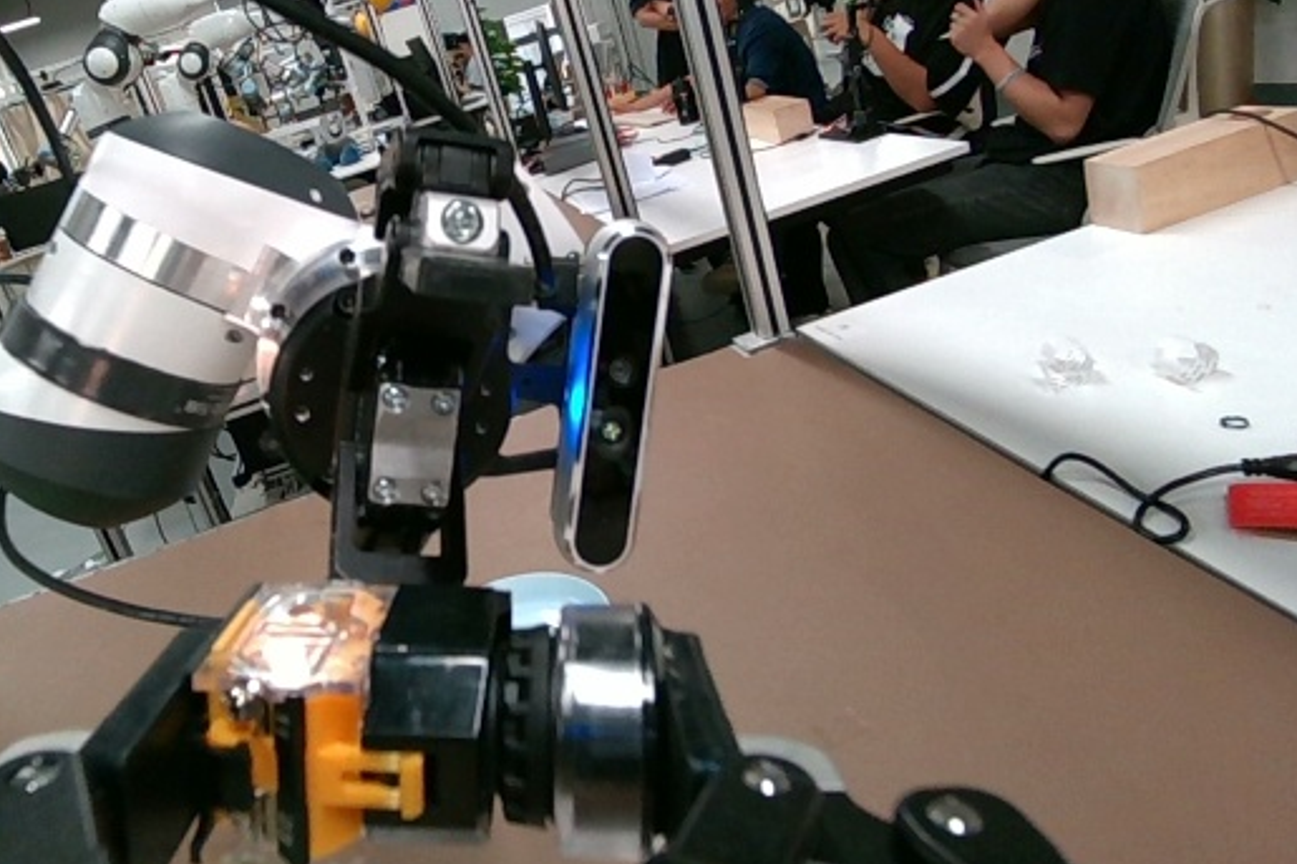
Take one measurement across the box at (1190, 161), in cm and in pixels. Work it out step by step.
Actual size ≈ 11.4 cm
Opposite edges: (1180, 130), (1207, 211)
Size in the image = √((1207 - 1180)² + (211 - 130)²) = 85 px
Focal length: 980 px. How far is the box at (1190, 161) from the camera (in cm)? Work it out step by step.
Distance = focal length · actual size / size in the image = 980 · 11.4 / 85 = 131.4 cm
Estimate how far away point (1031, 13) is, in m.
2.264
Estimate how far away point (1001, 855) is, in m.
0.097
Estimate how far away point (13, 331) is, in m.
0.386
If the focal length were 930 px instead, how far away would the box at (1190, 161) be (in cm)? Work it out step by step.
Distance = focal length · actual size / size in the image = 930 · 11.4 / 85 = 124.7 cm
